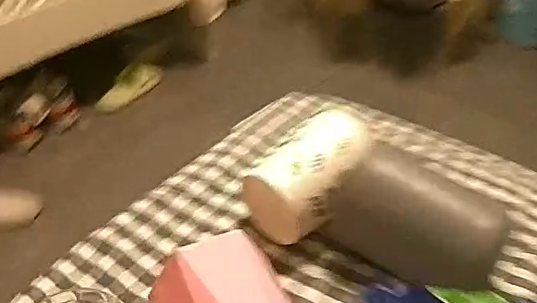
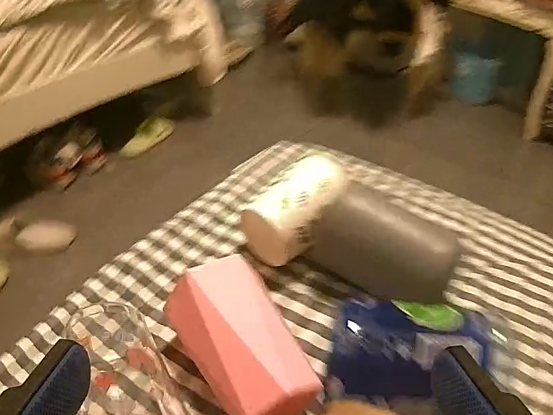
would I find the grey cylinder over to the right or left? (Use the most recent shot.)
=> Right
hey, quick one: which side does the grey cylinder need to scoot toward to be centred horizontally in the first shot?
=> Left
